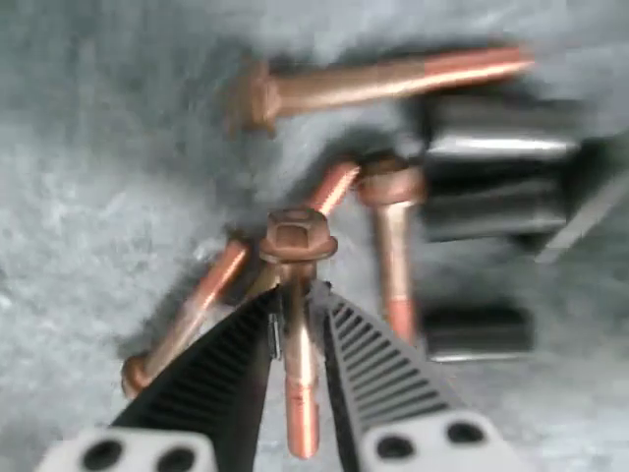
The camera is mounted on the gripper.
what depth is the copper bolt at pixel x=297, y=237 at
~11.1 centimeters.

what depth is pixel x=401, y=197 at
~12.5 centimeters.

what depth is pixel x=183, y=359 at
~10.1 centimeters.

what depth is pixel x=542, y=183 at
~12.6 centimeters.

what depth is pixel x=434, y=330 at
~15.1 centimeters.

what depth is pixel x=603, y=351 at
~16.2 centimeters.

